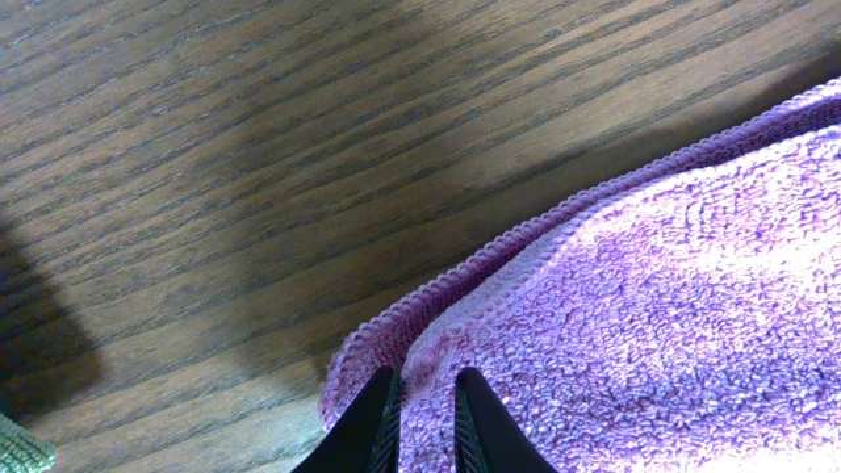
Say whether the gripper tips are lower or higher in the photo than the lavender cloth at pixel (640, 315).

The gripper tips are lower in the photo.

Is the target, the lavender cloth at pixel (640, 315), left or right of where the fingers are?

From what I can see, right.

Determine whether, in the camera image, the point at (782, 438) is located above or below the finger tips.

The point at (782, 438) appears below the finger tips in the camera image.

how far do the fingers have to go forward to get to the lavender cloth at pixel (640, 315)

About 18 mm along the axis.

